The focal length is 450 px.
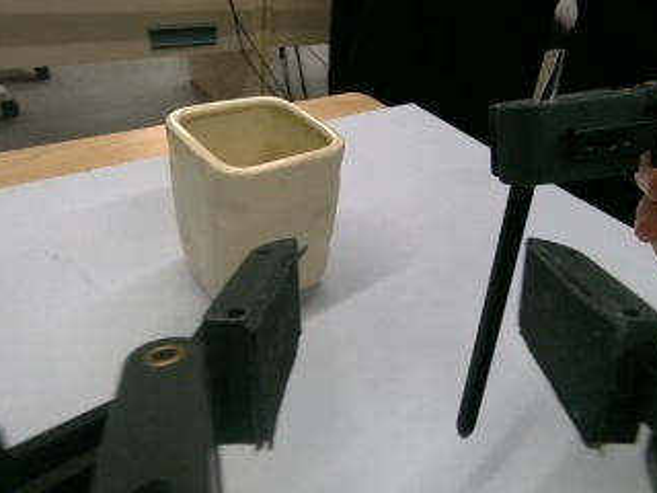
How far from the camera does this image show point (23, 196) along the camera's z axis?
35.8 centimetres

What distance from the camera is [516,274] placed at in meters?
0.348

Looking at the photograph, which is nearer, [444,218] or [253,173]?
[253,173]

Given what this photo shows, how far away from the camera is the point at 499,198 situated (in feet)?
1.433

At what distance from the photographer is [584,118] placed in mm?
121

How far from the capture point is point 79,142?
1.518 ft

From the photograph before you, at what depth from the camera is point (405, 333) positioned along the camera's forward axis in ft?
0.953

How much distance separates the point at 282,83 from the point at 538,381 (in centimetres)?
174.9

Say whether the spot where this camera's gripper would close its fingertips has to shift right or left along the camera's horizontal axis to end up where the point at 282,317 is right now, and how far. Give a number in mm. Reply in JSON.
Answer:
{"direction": "left", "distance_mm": 28}

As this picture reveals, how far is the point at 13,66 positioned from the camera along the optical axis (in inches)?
48.66

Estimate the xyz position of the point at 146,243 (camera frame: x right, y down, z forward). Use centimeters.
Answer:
(-13.0, -0.2, 33.2)

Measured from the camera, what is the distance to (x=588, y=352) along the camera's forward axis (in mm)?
73

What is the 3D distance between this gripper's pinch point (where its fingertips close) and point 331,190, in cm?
15.4

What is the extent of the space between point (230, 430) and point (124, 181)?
357 mm

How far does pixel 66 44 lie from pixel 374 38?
85.8 centimetres

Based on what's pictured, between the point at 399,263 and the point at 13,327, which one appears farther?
the point at 399,263

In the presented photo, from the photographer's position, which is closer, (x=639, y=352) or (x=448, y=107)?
(x=639, y=352)

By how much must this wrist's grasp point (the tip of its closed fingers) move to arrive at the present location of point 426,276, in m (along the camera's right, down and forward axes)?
(0.056, 0.015, 0.224)

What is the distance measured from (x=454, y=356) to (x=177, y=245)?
0.209 meters

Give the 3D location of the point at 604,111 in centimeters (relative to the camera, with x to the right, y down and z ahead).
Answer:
(7.9, -3.8, 12.0)

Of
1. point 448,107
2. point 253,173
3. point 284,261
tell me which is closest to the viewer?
point 284,261

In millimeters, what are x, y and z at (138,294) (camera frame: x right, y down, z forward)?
(-120, 31, 294)

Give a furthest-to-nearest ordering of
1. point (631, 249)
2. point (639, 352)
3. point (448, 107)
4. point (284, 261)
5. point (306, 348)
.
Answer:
point (448, 107) → point (631, 249) → point (306, 348) → point (284, 261) → point (639, 352)

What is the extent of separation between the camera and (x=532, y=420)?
0.249 m

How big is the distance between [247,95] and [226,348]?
1.791 m

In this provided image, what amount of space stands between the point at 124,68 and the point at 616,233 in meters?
2.239

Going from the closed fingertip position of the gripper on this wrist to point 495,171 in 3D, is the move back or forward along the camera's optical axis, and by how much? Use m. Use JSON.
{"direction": "forward", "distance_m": 0.023}
